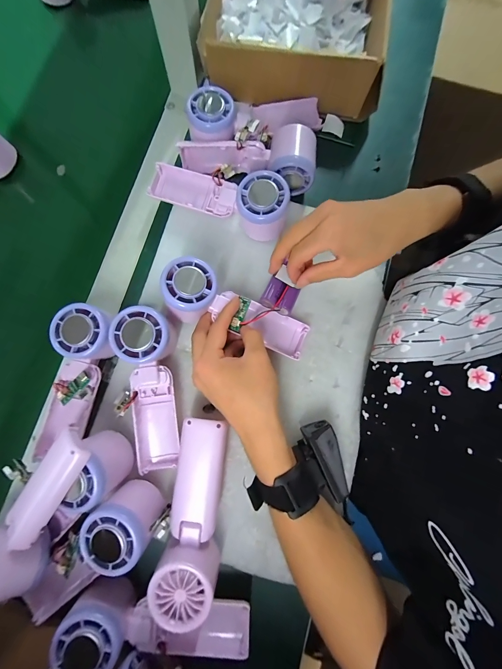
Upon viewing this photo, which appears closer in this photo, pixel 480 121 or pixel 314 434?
pixel 314 434

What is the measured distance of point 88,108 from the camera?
22.56 inches

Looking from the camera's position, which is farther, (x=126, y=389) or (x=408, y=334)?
(x=126, y=389)

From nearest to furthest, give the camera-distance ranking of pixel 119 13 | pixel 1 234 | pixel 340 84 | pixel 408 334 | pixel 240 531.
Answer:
pixel 408 334
pixel 240 531
pixel 340 84
pixel 119 13
pixel 1 234

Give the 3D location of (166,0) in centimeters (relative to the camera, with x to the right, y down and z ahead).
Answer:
(-8.7, -34.1, 28.2)

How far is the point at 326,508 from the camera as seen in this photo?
0.886 ft

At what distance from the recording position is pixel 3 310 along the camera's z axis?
700mm

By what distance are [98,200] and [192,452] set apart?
736mm

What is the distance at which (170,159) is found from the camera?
33.9 centimetres

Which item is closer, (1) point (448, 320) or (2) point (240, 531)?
(1) point (448, 320)

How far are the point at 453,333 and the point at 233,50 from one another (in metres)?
0.372

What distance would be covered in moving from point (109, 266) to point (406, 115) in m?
0.434

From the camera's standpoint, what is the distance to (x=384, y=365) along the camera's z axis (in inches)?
10.94

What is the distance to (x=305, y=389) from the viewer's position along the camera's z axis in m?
0.315

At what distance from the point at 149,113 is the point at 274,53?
1.334 ft

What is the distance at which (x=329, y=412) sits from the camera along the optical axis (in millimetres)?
314

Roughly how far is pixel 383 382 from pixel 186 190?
1.006ft

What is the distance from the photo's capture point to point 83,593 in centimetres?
26.0

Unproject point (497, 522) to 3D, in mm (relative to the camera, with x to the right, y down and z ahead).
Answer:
(143, 110, 171)

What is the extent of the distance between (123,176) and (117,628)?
822 millimetres

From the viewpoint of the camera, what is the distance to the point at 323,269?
285mm

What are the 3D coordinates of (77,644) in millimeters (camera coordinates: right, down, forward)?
(-143, 254, 230)

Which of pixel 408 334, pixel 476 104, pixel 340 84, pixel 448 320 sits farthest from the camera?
pixel 476 104
